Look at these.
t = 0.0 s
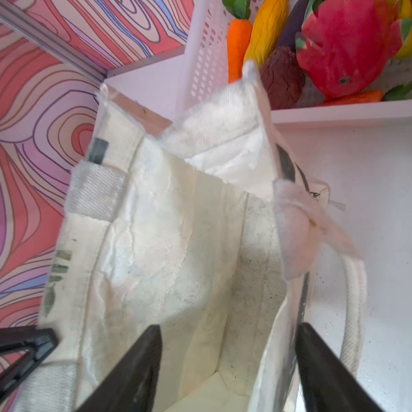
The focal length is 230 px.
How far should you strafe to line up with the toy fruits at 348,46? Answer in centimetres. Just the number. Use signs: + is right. +12.1
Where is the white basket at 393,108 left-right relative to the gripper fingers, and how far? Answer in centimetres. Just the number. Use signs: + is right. +14.6
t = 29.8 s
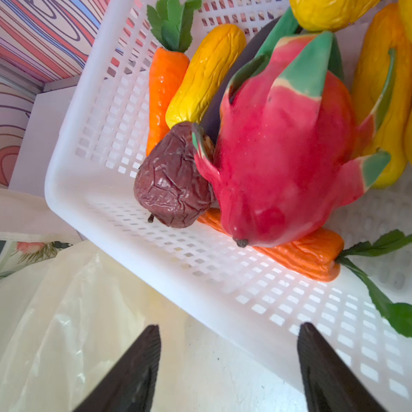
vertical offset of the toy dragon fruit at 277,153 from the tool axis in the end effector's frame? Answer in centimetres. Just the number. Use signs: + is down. -5.5
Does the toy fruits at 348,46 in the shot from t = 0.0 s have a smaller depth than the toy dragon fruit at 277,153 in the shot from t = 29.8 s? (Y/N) N
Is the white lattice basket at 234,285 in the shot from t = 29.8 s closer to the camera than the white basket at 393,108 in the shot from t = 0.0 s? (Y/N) Y
